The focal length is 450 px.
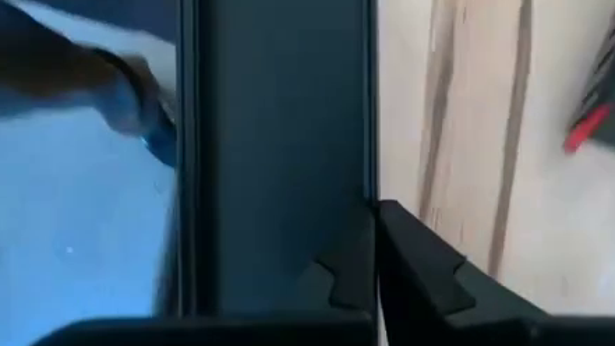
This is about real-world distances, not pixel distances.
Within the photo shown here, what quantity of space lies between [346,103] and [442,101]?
0.09 metres

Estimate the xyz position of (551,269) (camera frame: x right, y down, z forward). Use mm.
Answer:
(93, 37, 167)

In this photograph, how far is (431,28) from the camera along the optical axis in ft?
0.64

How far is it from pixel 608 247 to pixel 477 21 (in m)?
0.10

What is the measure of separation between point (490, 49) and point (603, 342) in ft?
0.57

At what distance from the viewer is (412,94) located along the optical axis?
0.631ft

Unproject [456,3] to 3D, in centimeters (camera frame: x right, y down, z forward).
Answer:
(6.7, -7.6, 19.2)

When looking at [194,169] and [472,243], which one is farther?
[472,243]

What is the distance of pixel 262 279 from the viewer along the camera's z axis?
0.384ft

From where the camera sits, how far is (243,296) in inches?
4.66

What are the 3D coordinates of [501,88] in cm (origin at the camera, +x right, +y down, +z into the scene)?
(8.1, -3.5, 18.2)

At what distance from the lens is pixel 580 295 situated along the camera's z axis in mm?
163

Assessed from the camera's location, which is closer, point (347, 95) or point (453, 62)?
point (347, 95)

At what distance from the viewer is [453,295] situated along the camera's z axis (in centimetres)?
6.4

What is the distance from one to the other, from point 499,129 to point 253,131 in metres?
0.11

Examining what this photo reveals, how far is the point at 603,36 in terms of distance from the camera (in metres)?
0.17

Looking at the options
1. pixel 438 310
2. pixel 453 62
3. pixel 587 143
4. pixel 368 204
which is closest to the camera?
pixel 438 310

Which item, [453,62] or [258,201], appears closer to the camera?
[258,201]

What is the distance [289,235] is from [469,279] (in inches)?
2.19

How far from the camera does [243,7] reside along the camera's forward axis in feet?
0.38

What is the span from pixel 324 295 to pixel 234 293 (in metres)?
0.06

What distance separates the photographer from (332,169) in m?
0.11

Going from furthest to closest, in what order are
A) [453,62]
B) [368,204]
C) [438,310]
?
[453,62]
[368,204]
[438,310]
